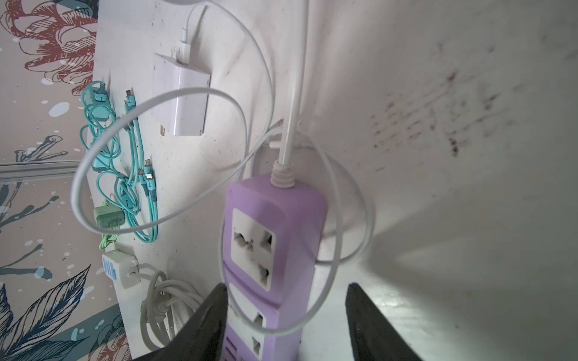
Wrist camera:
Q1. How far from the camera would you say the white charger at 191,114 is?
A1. about 17.1 centimetres

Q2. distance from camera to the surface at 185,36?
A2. about 18.3 centimetres

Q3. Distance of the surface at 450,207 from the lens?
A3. about 8.0 centimetres

